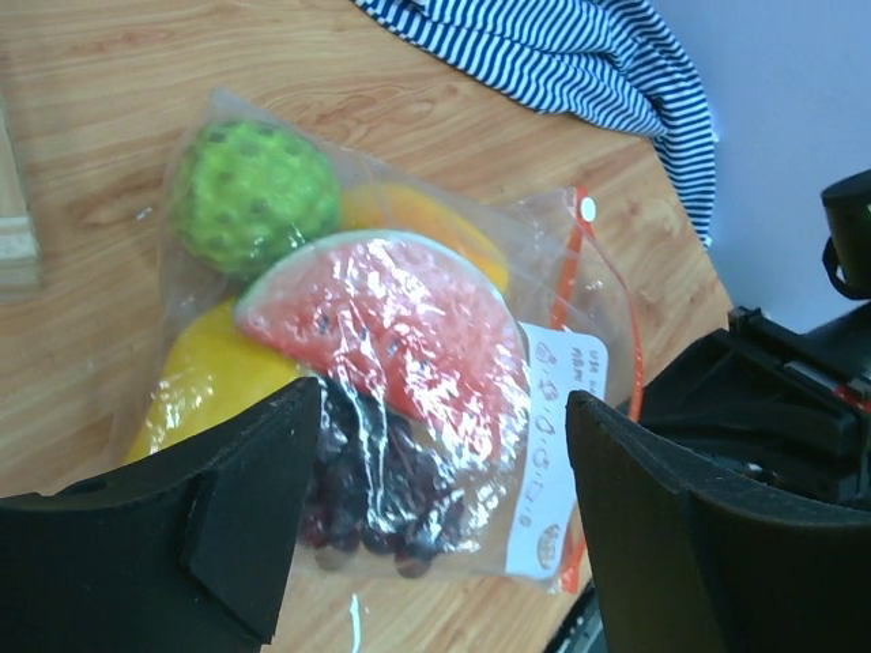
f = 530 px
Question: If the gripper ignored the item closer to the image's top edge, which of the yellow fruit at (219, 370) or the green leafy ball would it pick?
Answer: the yellow fruit

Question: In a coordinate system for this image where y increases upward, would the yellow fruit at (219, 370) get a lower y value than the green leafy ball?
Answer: yes

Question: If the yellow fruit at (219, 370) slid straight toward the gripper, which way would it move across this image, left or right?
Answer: right

